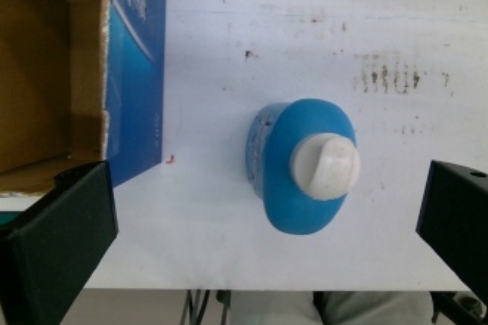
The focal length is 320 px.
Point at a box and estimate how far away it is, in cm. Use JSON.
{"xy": [45, 55], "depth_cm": 27.6}
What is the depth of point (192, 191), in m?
0.35
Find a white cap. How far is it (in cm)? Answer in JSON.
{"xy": [326, 157], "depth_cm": 14.6}
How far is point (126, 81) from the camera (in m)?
0.20
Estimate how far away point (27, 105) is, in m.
0.26
